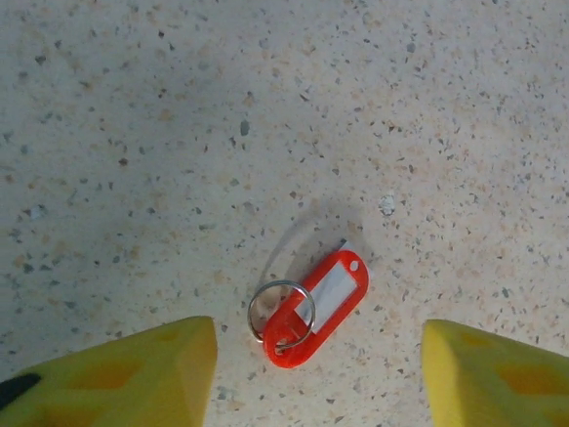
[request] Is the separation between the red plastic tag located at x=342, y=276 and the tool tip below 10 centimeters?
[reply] Yep.
